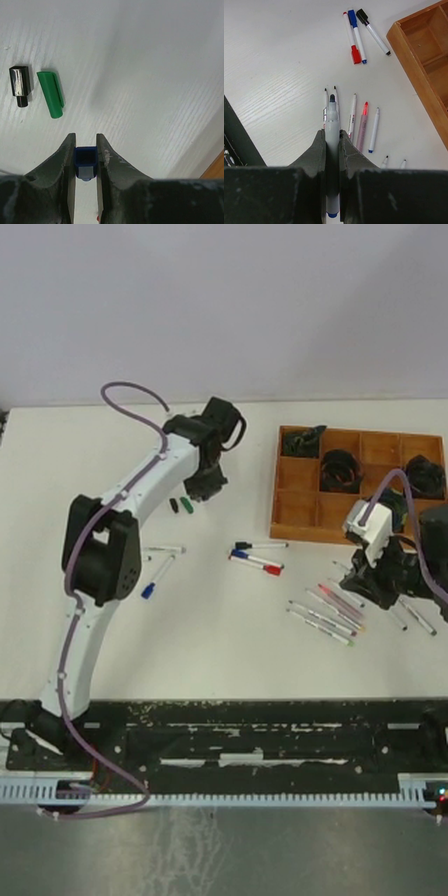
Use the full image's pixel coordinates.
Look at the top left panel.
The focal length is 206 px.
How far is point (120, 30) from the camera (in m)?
0.160
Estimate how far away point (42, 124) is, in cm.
19.0
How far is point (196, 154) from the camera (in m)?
0.205
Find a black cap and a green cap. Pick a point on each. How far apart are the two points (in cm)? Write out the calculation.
Black cap: pixel (19, 85), depth ≈ 16.6 cm
Green cap: pixel (50, 94), depth ≈ 16.9 cm
Gap across the image ≈ 2.6 cm
Depth gap = 16.9 − 16.6 = 0.3 cm
Straight-line distance = √(gap across the image² + depth gap²) = √(2.6² + 0.3²) = 2.6 cm
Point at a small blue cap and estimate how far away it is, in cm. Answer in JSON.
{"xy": [86, 162], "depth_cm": 12.2}
